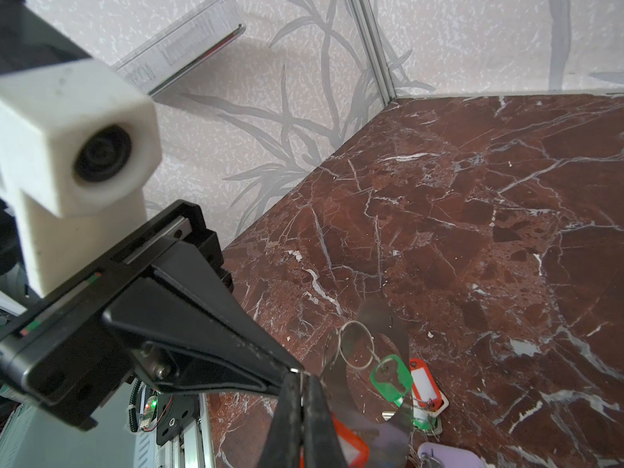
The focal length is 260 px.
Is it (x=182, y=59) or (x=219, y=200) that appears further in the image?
(x=219, y=200)

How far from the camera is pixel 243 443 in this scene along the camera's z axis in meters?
0.314

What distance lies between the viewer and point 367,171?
569mm

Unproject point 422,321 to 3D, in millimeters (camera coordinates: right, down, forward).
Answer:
(126, 94, 309)

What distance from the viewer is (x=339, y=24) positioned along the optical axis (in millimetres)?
671

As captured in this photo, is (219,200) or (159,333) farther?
(219,200)

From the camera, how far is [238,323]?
0.360ft

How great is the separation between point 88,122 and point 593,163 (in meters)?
0.483

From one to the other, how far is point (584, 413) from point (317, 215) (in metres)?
0.429

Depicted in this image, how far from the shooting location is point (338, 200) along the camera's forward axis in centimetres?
55.3

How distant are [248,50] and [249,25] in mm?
44

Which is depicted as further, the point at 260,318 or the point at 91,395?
the point at 260,318

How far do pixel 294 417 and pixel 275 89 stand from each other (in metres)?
0.708

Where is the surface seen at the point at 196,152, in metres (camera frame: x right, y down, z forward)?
(-0.281, -0.185, 0.627)

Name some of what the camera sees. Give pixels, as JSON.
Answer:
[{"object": "keyring", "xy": [391, 379]}]

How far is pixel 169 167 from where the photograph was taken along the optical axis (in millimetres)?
613

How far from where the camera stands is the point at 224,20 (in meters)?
0.480

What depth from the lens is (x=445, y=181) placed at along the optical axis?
0.438 metres
